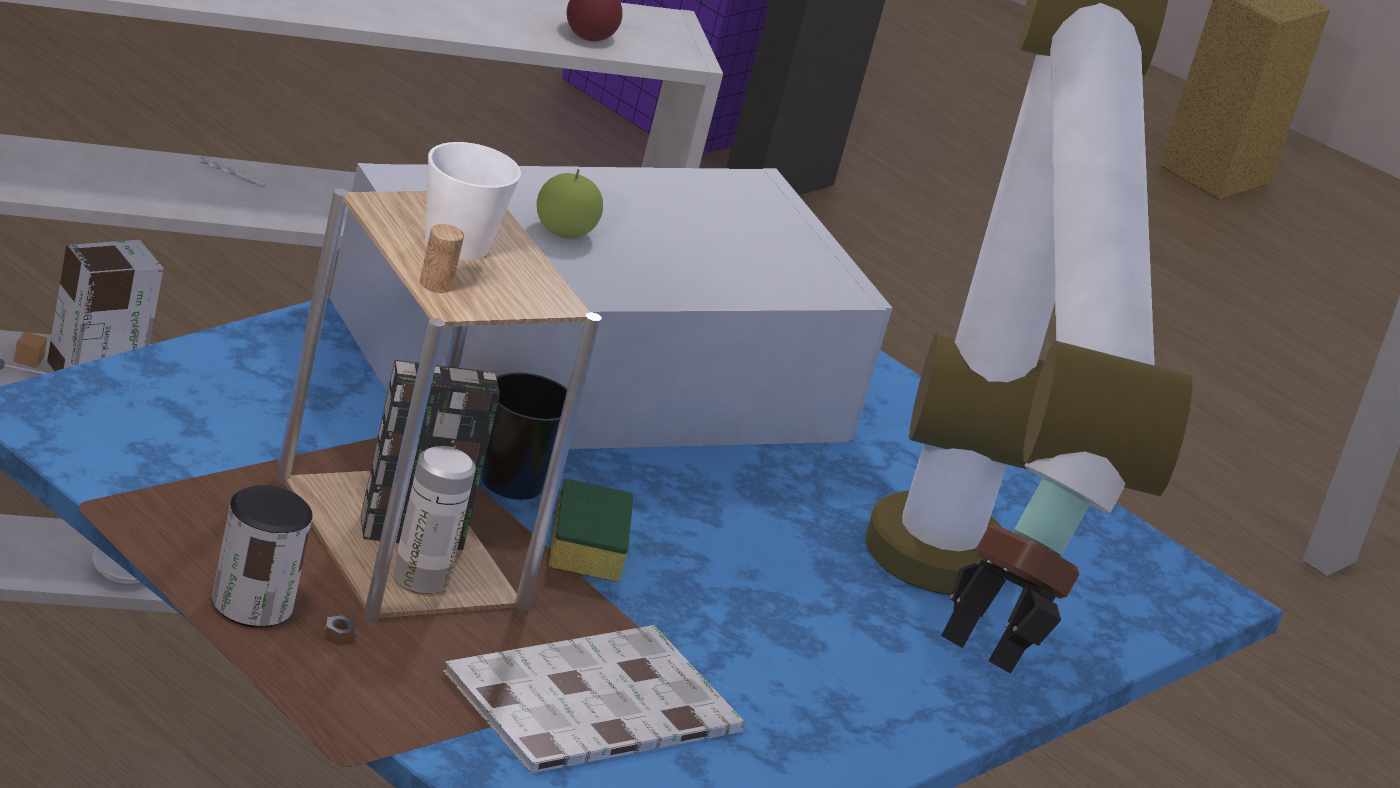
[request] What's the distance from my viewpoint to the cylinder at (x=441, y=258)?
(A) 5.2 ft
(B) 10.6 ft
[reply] (B) 10.6 ft
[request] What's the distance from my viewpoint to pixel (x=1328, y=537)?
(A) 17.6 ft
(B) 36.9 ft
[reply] (A) 17.6 ft
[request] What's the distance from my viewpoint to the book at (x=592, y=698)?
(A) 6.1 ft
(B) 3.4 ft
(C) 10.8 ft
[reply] (C) 10.8 ft
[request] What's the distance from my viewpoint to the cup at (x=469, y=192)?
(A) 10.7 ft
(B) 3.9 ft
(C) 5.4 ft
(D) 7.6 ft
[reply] (A) 10.7 ft
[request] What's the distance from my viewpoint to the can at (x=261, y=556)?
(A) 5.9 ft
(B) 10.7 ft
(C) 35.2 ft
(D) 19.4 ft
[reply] (B) 10.7 ft
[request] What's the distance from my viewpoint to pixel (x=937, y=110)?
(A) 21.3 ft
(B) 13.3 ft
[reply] (A) 21.3 ft
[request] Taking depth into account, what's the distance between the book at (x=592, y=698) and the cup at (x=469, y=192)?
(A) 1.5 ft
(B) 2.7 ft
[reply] (A) 1.5 ft
